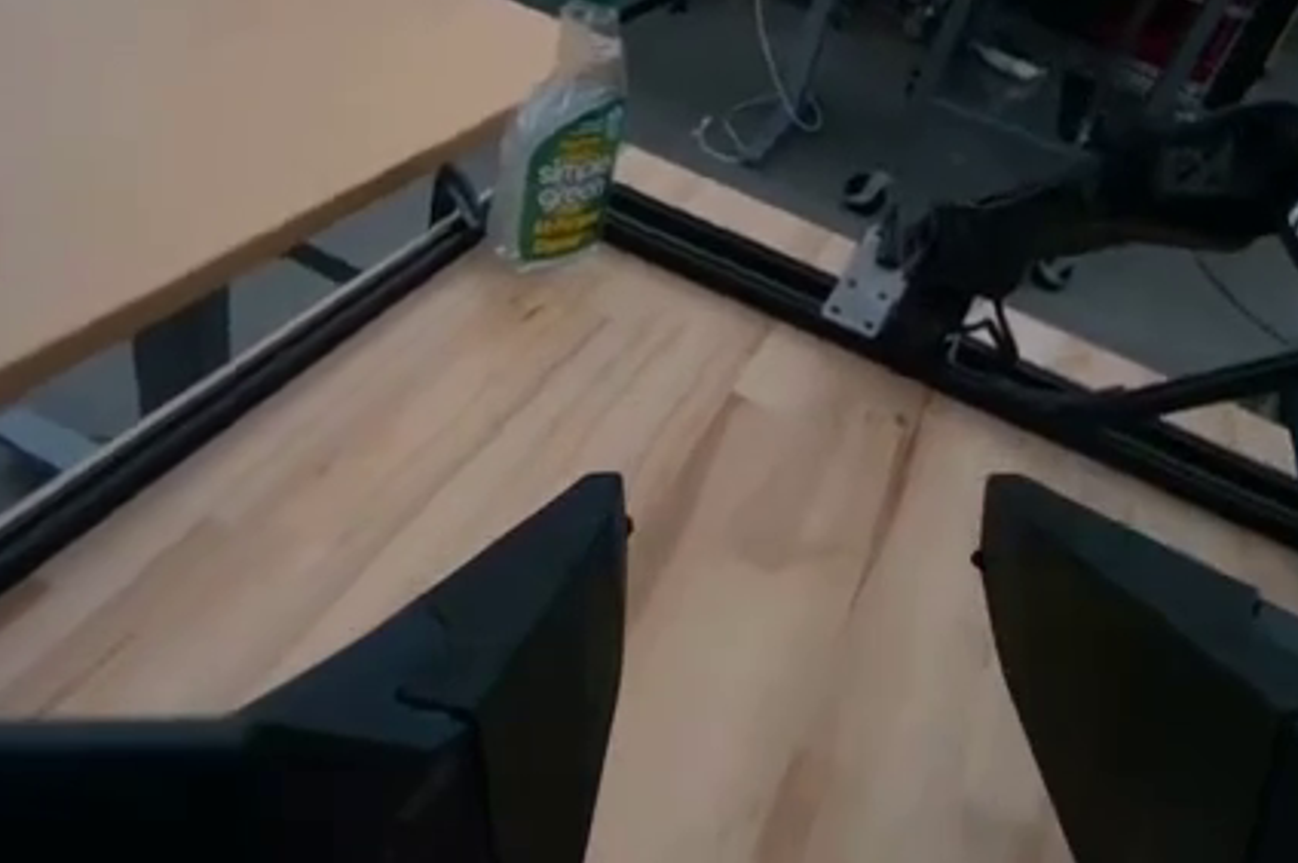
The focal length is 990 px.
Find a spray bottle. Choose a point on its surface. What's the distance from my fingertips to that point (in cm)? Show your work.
Where the fingertips would meet: at (824, 525), depth ~ 11.0 cm
Spray bottle: at (564, 130), depth ~ 75.1 cm
Forward = object depth - fingertip depth = 75.1 - 11.0 = 64.1 cm
Right of the fingertips ~ -13.7 cm
Down from the fingertips ~ -18.8 cm
Straight-line distance = sqrt(forward**2 + right**2 + down**2) = sqrt(64.1**2 + (-13.7)**2 + (-18.8)**2) = 68.2 cm
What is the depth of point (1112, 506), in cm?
78.3
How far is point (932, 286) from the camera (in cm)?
82.7
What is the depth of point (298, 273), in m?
0.764
